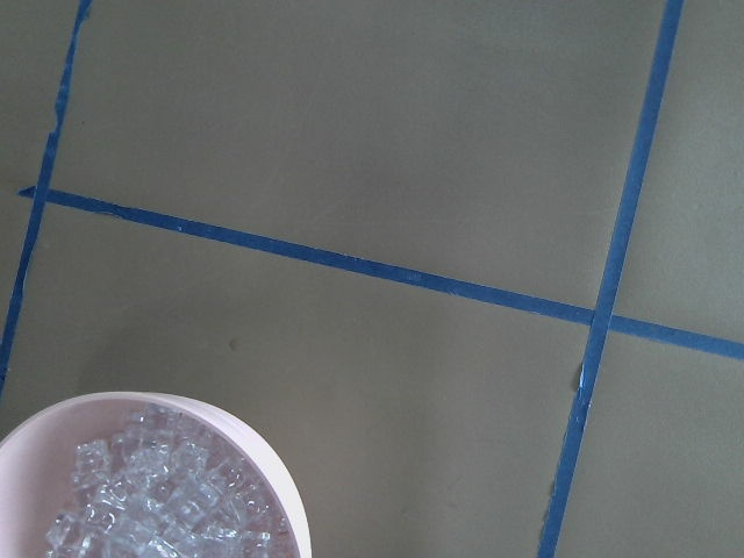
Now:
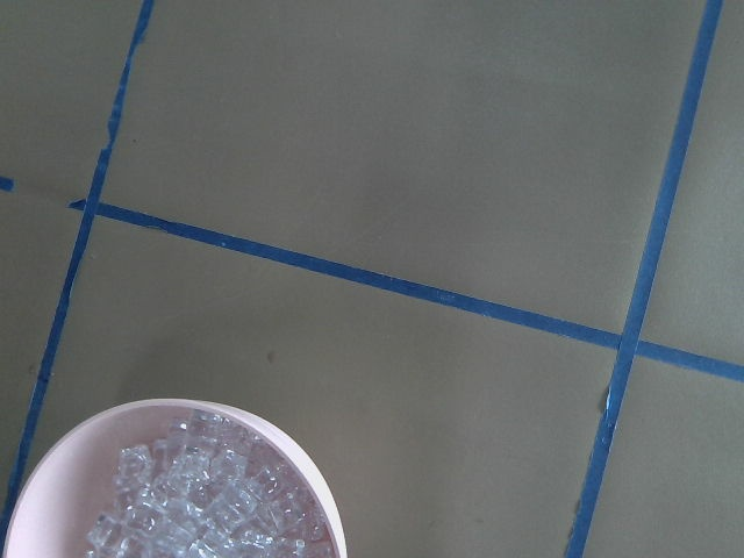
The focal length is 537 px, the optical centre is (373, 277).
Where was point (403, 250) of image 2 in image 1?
[367, 229]
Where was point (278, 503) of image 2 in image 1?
[241, 496]
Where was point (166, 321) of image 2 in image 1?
[124, 311]
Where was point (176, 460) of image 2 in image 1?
[134, 455]
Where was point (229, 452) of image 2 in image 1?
[189, 445]
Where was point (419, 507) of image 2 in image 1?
[390, 494]
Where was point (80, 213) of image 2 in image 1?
[30, 201]
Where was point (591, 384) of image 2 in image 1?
[563, 362]
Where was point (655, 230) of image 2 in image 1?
[627, 200]
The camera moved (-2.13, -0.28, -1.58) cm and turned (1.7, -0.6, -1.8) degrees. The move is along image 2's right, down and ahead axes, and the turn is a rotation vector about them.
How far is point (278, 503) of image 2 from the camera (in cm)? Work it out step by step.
In image 1: (241, 496)
Lens distortion: small
Without the rotation = (241, 496) rotated by (-1.7, 0.6, 1.8) degrees = (238, 510)
Parallax in x = 238 - 278 = -40 px
Pixels from centre = 238 - 373 = -135 px
Depth = (focal length × move right - pixels from centre × move ahead) / parallax = (537 × (-2.13) - (-135) × (-1.58)) / (-40) = (-1143.81 - 213.3) / (-40) = -1357.11 / (-40) = 33.9 cm
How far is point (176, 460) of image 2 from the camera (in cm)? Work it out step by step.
In image 1: (134, 455)
Lens distortion: small
Without the rotation = (134, 455) rotated by (-1.7, 0.6, 1.8) degrees = (133, 464)
Parallax in x = 133 - 176 = -43 px
Pixels from centre = 133 - 373 = -240 px
Depth = (focal length × move right - pixels from centre × move ahead) / parallax = (537 × (-2.13) - (-240) × (-1.58)) / (-43) = (-1143.81 - 379.2) / (-43) = -1523.01 / (-43) = 35.4 cm
